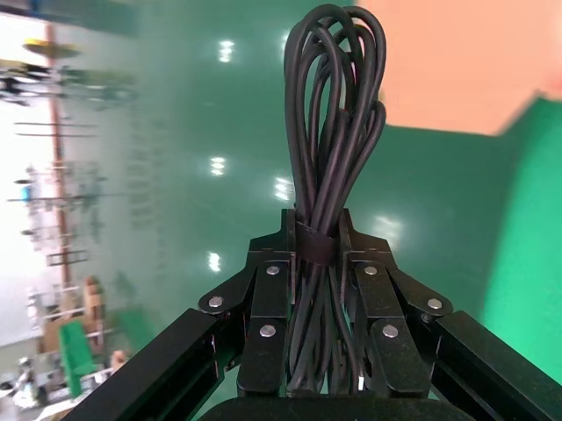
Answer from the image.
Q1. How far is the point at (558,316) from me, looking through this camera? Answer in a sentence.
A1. The point at (558,316) is at a depth of 14.6 in.

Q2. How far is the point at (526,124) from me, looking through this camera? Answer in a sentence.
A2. The point at (526,124) is at a depth of 14.7 in.

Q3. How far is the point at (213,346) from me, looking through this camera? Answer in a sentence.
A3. The point at (213,346) is at a depth of 4.0 in.

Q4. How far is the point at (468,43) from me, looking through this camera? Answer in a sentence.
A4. The point at (468,43) is at a depth of 15.7 in.

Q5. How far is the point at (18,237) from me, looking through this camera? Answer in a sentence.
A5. The point at (18,237) is at a depth of 167.0 in.

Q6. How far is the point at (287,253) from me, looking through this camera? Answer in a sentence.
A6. The point at (287,253) is at a depth of 5.2 in.

